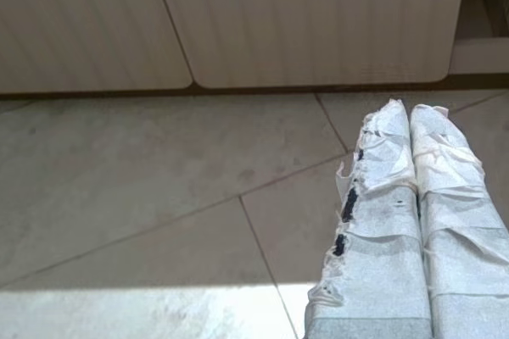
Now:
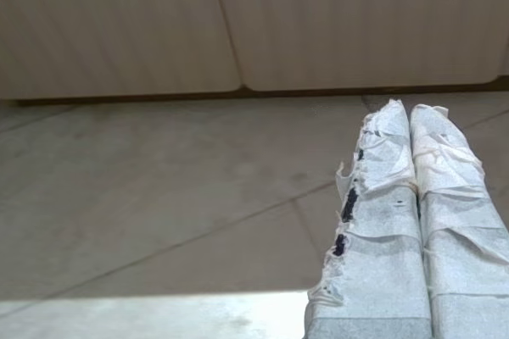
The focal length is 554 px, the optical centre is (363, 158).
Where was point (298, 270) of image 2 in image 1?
[239, 265]
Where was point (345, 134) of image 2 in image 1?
[297, 131]
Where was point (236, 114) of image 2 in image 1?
[189, 111]
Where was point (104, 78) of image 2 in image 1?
[56, 74]
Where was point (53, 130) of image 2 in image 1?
[7, 126]
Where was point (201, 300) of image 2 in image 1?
[141, 294]
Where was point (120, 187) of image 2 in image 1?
[70, 182]
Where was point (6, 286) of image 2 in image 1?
out of view
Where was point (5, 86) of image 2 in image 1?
out of view
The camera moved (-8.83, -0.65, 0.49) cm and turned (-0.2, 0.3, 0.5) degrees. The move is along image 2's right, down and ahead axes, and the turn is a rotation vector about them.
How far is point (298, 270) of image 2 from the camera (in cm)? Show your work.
Match in image 1: (239, 265)
Lens distortion: small
Corrected for the turn = (239, 265) rotated by (0.2, -0.3, -0.5) degrees = (237, 264)
Parallax in x = 237 − 298 = -61 px
Pixels from centre = 237 − 363 = -126 px
Depth = (focal length × move right − pixels from centre × move ahead) / parallax = (554 × (-8.83) − (-126) × 0.49) / (-61) = (-4891.82 − (-61.74)) / (-61) = -4830.08 / (-61) = 79.2 cm
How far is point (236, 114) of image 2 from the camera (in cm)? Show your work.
Match in image 1: (189, 111)
Lens distortion: small
Corrected for the turn = (189, 111) rotated by (0.2, -0.3, -0.5) degrees = (185, 111)
Parallax in x = 185 − 236 = -51 px
Pixels from centre = 185 − 363 = -178 px
Depth = (focal length × move right − pixels from centre × move ahead) / parallax = (554 × (-8.83) − (-178) × 0.49) / (-51) = (-4891.82 − (-87.22)) / (-51) = -4804.6 / (-51) = 94.2 cm
